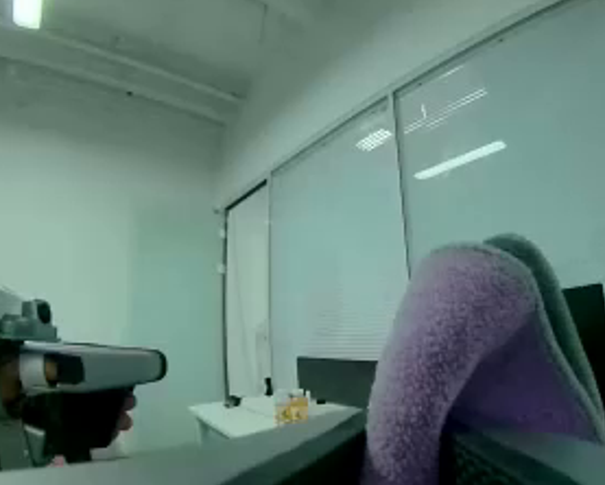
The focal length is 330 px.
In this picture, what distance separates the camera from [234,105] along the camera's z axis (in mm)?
3927

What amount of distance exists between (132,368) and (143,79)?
403.0 cm

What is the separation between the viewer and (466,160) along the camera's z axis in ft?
4.326

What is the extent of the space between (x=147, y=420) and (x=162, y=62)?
3483mm

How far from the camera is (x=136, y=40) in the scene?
3019 mm

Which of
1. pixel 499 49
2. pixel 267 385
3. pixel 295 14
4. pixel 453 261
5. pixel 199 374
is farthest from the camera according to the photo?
pixel 199 374

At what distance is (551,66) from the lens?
3.306 ft

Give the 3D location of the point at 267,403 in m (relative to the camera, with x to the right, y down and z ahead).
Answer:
(-0.252, 0.983, 1.994)

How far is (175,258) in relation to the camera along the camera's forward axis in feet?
11.405

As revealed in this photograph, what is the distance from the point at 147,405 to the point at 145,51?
11.104 feet

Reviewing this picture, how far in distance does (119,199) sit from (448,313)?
12.423 feet

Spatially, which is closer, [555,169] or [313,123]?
[555,169]

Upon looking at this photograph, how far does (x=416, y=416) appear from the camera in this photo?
0.259 feet

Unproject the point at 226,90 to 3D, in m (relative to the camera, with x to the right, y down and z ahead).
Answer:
(-0.933, -1.716, 3.763)

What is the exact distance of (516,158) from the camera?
111.5 centimetres

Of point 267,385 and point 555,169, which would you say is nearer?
point 555,169

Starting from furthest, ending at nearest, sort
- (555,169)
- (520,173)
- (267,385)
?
(267,385)
(520,173)
(555,169)

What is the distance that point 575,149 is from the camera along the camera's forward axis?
2.980 feet

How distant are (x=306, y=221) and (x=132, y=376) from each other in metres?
2.103

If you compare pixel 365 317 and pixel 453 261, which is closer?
pixel 453 261

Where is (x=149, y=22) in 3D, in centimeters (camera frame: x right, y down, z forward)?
(-153.5, -199.8, 284.3)

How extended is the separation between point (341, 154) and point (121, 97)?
2866mm

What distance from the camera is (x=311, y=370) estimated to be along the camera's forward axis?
6.695 ft
